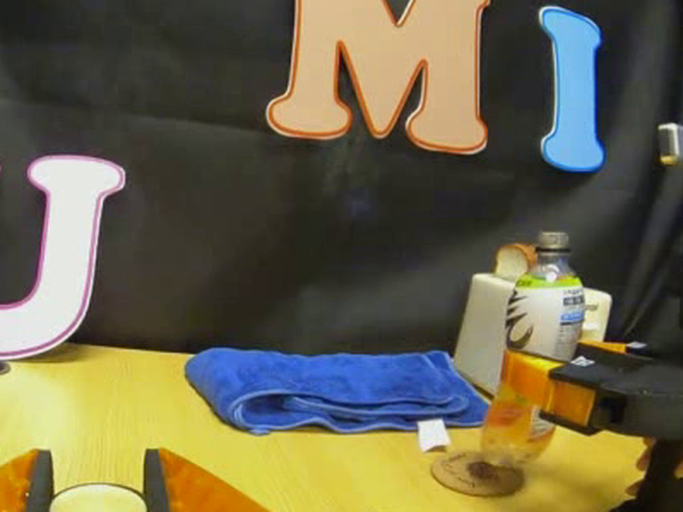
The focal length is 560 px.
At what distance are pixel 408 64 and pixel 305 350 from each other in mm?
465

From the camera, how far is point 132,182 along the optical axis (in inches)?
25.16

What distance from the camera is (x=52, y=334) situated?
1.841ft

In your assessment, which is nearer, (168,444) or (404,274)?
(168,444)

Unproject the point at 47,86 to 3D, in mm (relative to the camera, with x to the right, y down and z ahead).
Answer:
(-353, -244, 578)

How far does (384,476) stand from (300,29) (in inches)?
23.02

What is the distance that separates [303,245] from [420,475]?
390 mm

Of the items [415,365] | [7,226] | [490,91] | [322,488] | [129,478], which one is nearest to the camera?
[129,478]

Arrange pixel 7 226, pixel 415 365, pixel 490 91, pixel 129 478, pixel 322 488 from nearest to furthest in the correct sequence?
pixel 129 478
pixel 322 488
pixel 7 226
pixel 415 365
pixel 490 91

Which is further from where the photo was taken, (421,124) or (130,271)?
(421,124)

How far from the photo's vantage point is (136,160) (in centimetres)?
63.5

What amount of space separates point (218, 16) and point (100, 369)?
525 millimetres

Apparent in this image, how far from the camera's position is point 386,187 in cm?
75.0

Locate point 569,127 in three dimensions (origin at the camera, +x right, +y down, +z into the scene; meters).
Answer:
(0.393, -0.213, 0.827)

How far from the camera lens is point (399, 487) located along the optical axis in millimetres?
420

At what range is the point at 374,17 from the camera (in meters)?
0.69

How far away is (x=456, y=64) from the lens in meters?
0.75

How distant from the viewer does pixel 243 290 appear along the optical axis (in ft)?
2.35

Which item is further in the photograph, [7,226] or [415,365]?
[415,365]

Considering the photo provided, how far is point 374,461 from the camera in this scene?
46.8cm

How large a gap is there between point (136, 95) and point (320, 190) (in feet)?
0.91

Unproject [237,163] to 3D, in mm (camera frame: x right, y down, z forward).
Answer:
(-130, -133, 678)

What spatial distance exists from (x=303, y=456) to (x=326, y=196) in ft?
1.29
